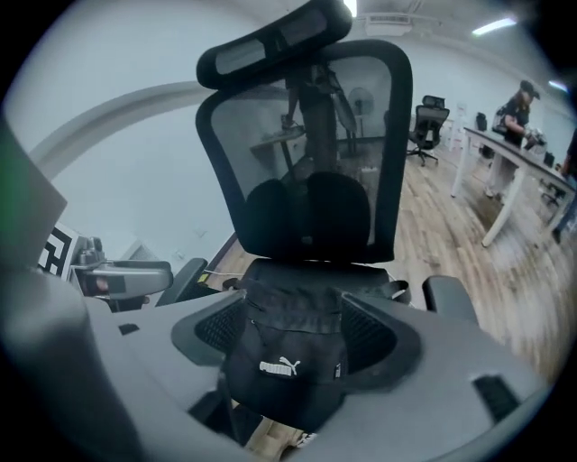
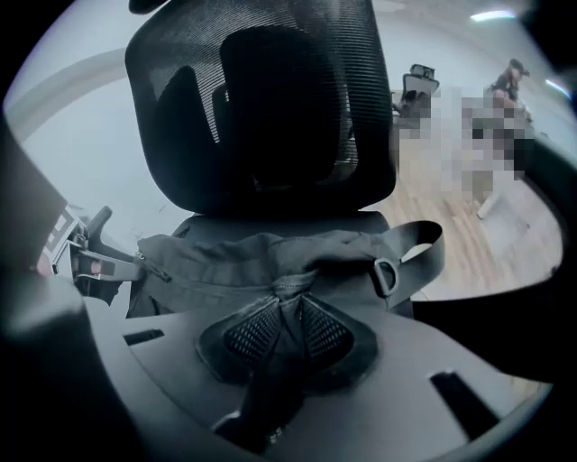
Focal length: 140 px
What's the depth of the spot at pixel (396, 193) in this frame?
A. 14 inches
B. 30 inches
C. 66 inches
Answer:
B. 30 inches
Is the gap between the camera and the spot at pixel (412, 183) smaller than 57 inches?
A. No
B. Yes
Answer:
B. Yes
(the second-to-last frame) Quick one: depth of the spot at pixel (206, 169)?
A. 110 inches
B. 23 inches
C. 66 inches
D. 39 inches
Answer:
D. 39 inches
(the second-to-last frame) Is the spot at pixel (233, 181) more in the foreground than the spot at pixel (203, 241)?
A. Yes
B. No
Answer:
A. Yes
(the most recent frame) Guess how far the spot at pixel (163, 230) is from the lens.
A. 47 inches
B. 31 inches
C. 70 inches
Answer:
B. 31 inches
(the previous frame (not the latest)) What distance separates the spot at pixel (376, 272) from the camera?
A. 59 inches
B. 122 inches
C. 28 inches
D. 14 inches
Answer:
D. 14 inches
